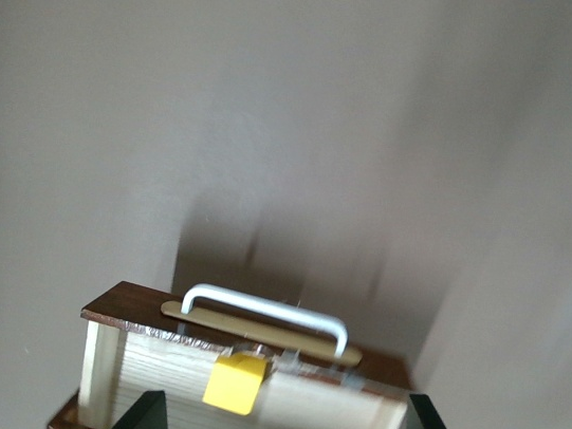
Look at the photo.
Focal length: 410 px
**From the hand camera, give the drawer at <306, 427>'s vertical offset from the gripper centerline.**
About 6.9in down.

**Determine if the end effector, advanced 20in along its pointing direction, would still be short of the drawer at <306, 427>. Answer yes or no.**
No

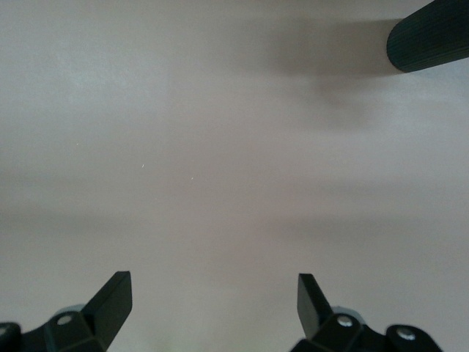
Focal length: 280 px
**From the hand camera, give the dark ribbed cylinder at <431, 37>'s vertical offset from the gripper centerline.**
About 9.0in up.

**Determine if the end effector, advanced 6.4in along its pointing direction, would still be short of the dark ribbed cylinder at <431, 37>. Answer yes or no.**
Yes

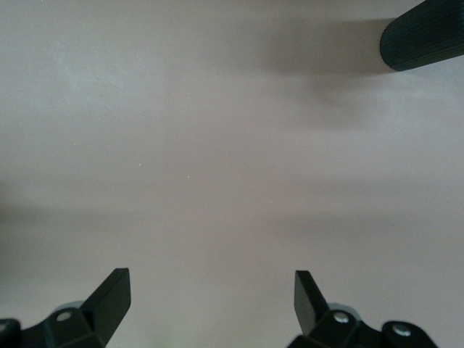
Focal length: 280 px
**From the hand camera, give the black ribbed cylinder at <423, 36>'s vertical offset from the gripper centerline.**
About 9.0in up.

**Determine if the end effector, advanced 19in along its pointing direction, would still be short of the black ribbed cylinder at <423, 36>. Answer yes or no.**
No

